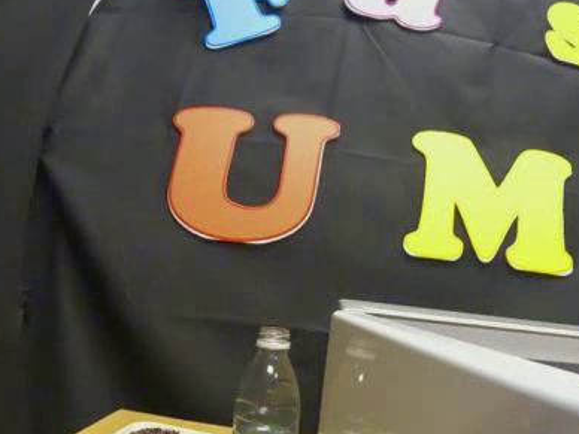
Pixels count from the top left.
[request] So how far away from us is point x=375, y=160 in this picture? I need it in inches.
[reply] 34.5 in
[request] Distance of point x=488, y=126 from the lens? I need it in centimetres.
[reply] 89.3 cm
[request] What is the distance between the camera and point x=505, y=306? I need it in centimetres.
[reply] 77.9 cm
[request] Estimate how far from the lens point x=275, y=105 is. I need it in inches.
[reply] 35.6 in
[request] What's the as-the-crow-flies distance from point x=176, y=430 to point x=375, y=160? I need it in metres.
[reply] 0.621 m
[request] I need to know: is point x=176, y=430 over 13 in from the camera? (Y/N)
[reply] Y
